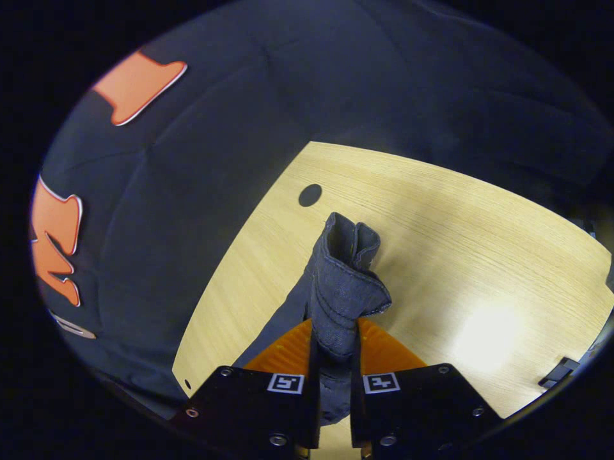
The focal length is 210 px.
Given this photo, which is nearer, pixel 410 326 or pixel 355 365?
pixel 355 365

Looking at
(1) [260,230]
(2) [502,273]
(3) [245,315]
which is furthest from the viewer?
(1) [260,230]

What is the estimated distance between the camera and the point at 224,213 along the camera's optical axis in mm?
447

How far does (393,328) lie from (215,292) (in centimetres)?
43.5

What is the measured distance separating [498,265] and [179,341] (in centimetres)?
87.1

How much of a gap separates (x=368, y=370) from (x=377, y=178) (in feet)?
1.083

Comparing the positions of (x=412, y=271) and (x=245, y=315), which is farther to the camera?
(x=245, y=315)

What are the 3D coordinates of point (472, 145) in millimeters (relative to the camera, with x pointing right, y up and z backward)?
(571, 352, -486)

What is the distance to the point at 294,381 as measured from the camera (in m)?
0.063

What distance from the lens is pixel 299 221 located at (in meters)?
0.396

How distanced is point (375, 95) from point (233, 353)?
0.826 m

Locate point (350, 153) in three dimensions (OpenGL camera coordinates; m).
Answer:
(0.089, 0.188, -0.406)

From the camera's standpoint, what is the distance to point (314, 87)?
0.391m

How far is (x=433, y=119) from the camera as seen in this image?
17.84 inches

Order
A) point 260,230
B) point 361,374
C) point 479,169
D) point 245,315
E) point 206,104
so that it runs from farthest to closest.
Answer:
point 479,169, point 260,230, point 245,315, point 206,104, point 361,374

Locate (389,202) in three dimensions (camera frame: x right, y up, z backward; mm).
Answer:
(127, 50, -297)

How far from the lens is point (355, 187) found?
351 millimetres

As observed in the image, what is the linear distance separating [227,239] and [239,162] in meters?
0.215

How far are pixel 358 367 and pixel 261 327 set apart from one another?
0.309 meters

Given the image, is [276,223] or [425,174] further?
[276,223]

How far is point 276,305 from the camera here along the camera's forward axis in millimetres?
338

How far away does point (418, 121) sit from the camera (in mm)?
480

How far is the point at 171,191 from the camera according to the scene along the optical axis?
33.0cm
